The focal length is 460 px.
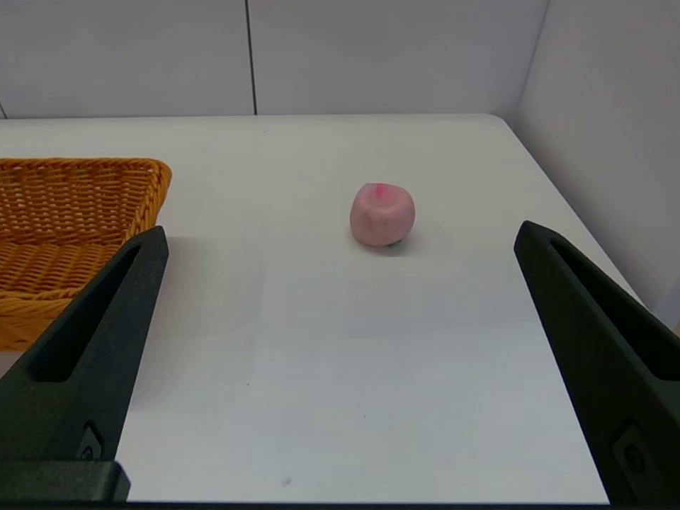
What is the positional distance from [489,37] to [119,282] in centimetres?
64.3

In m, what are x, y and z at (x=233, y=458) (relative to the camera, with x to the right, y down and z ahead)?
(-0.063, 0.119, 0.260)

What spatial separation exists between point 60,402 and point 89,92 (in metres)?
0.70

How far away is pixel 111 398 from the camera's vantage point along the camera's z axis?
83mm

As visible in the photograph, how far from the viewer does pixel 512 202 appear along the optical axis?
491 mm

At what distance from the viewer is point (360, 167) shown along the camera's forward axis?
54.9 cm

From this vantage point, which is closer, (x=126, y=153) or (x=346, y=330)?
(x=346, y=330)

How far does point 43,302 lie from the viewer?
270 millimetres

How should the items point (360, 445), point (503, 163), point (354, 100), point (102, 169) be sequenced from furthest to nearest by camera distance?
1. point (354, 100)
2. point (503, 163)
3. point (102, 169)
4. point (360, 445)

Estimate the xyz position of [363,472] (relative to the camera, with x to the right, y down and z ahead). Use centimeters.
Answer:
(1.3, 12.2, 25.8)

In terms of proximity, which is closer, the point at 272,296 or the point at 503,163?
the point at 272,296

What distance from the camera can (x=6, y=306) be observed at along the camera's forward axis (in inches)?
10.62

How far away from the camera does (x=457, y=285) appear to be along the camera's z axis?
1.272 feet

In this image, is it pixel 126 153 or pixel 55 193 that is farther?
pixel 126 153

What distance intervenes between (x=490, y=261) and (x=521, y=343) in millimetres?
93

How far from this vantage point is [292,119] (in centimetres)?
66.4

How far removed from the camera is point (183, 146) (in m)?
0.59

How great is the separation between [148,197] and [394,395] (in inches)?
9.49

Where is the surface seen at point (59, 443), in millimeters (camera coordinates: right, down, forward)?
(-42, 28, 64)

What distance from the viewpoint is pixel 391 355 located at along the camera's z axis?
0.33 m

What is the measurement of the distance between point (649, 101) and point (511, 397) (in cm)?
30.3

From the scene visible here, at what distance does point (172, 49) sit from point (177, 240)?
32.5 cm

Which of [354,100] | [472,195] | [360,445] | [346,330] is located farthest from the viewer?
[354,100]
